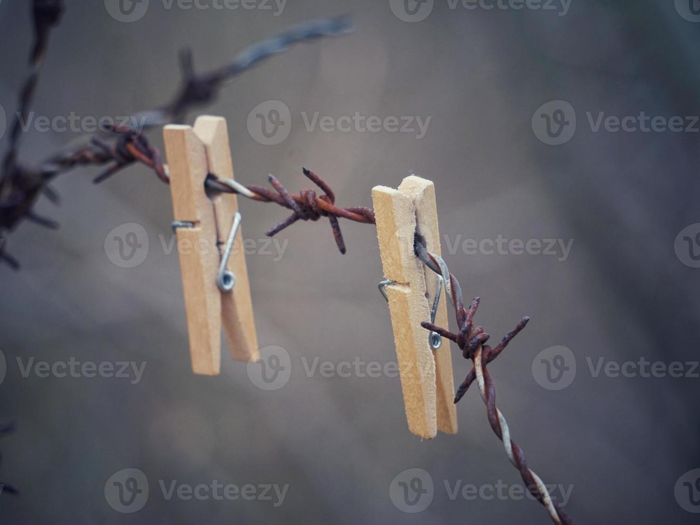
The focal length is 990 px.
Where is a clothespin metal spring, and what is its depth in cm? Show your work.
Location: (433, 312)
Edge pixels: (386, 278), (442, 342)
Apparent size = sqrt((442 - 386)^2 + (342 - 278)^2) = 85 px
Real size ≈ 2.4 cm
Distance = focal length * real size / apparent size = 990 * 2.4 / 85 = 28.0 cm
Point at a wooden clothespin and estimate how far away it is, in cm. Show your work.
Location: (416, 305)
Edge pixels: (402, 182), (430, 437)
Apparent size = sqrt((430 - 402)^2 + (437 - 182)^2) = 257 px
Real size ≈ 7.0 cm
Distance = focal length * real size / apparent size = 990 * 7.0 / 257 = 27.0 cm
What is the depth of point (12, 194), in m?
0.294
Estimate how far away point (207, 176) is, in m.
0.310
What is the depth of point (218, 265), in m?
0.314
